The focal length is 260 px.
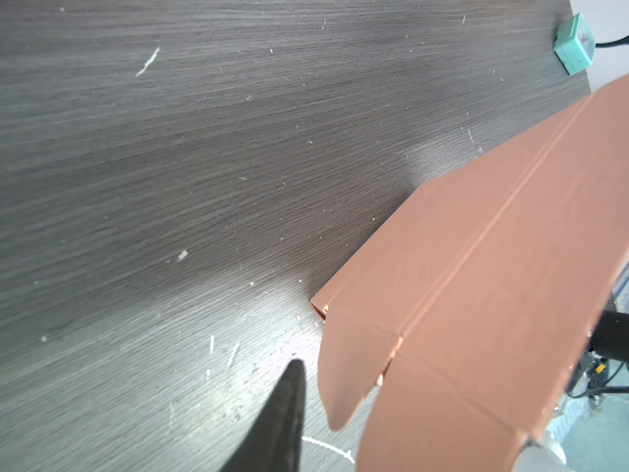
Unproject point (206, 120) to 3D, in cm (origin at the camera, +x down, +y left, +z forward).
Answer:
(-7.5, 7.3, 18.8)

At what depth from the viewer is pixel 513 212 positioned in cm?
9.5

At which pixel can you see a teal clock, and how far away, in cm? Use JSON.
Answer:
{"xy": [573, 49], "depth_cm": 36.3}

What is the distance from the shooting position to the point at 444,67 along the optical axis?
0.279 metres

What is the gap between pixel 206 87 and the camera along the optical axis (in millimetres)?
188

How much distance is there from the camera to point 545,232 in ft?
0.261

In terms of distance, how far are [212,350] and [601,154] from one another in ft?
0.725

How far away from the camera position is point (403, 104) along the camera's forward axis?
254 mm

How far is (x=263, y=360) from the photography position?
0.197 metres

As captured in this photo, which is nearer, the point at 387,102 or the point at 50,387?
the point at 50,387

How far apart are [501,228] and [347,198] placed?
0.142m

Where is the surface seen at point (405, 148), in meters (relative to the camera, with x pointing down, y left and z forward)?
(-0.083, -0.092, 0.253)

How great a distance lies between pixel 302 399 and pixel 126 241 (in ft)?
0.461

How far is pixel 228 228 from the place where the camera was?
19.1 cm

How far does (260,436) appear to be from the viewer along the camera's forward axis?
65mm

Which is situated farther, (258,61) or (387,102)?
(387,102)

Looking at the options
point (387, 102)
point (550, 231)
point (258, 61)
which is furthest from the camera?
point (387, 102)

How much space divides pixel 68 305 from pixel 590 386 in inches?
24.04
